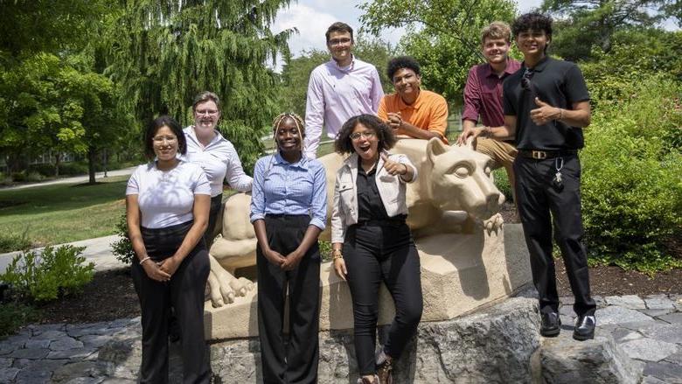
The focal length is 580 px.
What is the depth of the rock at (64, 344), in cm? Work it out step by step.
Edge pixels: (49, 347), (82, 342)
Actual size: about 35.9 cm
Size in pixels = sqrt((82 - 49)^2 + (347 - 342)^2) = 33 px
Depth = focal length * actual size / size in pixels = 580 * 35.9 / 33 = 631.0 cm
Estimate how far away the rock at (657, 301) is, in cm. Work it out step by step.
Edge pixels: (644, 301), (673, 302)
Actual size: about 31.2 cm
Size in pixels = sqrt((673 - 644)^2 + (302 - 301)^2) = 29 px
Depth = focal length * actual size / size in pixels = 580 * 31.2 / 29 = 624.0 cm
